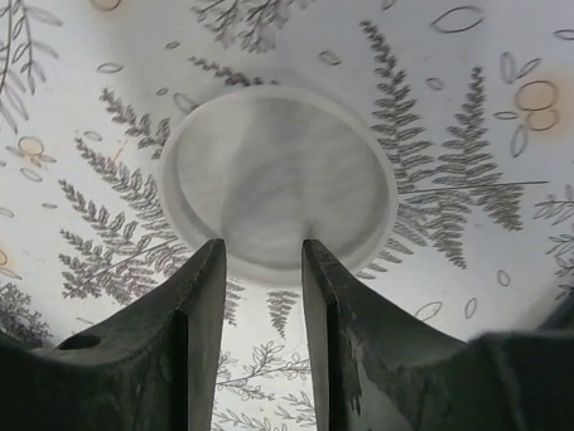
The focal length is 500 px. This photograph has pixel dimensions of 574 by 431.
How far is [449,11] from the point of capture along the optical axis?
108mm

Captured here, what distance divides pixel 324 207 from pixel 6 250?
11.7cm

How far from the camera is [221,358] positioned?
0.192 m

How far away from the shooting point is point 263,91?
125 millimetres

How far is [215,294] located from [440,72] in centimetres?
7.6

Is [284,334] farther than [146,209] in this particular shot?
Yes

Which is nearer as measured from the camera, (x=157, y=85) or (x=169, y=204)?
(x=157, y=85)

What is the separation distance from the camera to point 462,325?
0.164 meters

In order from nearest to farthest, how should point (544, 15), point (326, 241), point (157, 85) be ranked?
point (544, 15)
point (157, 85)
point (326, 241)

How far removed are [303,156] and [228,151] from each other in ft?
0.068

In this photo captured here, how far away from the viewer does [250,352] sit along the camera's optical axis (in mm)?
187

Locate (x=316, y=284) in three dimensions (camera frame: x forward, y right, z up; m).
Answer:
(0.114, 0.006, -0.016)

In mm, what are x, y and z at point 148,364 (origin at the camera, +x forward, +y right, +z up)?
(62, -17, -19)

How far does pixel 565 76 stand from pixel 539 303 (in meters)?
0.072

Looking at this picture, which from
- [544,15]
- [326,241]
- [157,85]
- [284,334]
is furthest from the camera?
[284,334]

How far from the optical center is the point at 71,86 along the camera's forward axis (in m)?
0.131

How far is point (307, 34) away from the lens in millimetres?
115

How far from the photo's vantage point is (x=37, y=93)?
13.4 centimetres

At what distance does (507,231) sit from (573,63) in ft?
0.158

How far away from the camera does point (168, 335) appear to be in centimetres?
7.9

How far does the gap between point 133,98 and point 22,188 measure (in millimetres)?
55

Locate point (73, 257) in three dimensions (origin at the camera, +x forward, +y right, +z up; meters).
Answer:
(0.171, -0.075, -0.015)
